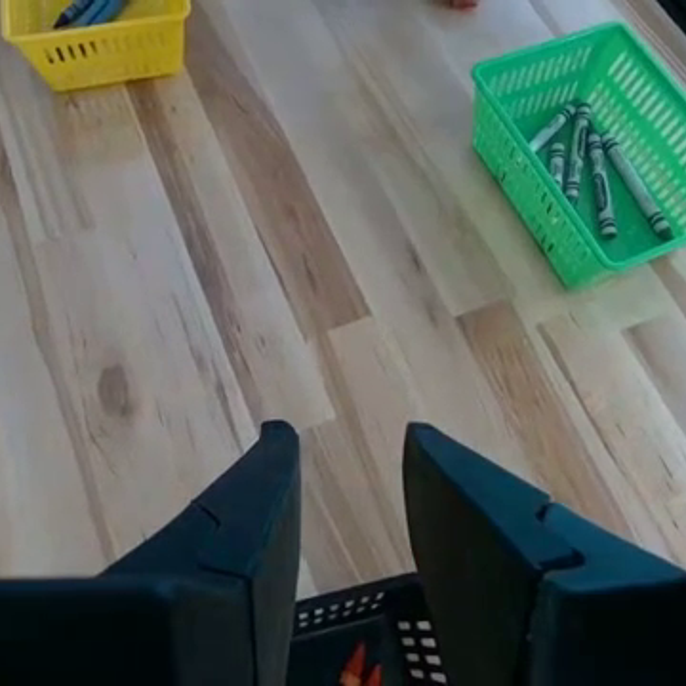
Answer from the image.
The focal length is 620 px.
<question>If you want to line up with the green basket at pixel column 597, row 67, is it a left or a right move? Reply in plain English.</question>
<answer>In the photo, the green basket is found to the right of the gripper.</answer>
<question>How far away along the pointing direction is the green basket from the gripper fingertips? Reply in plain English.</question>
<answer>Looking down the gripper's axis, the fingertips are behind the green basket by 0.348 meters.</answer>
<question>To aim straight at the green basket, how far up or down in the gripper's frame should the gripper travel? Reply in plain English.</question>
<answer>Seen from the wrist camera, the green basket sits off the gripper axis vertically, at 0.083 meters up.</answer>
